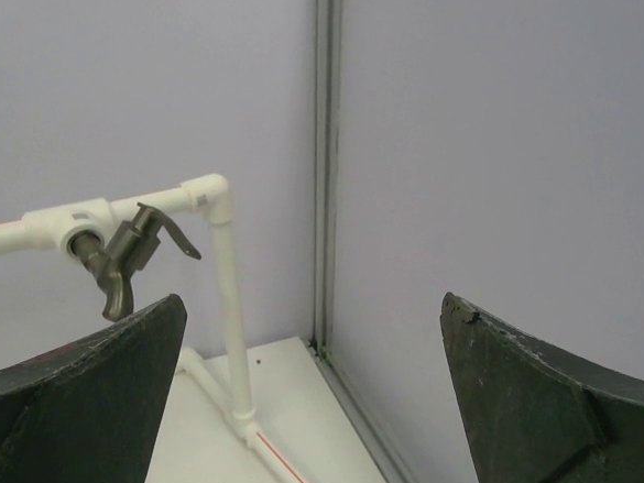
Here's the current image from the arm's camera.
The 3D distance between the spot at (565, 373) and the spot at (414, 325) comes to 49.7 centimeters.
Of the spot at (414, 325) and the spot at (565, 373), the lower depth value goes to the spot at (565, 373).
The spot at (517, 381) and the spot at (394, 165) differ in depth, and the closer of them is the spot at (517, 381).
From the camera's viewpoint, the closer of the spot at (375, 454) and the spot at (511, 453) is the spot at (511, 453).
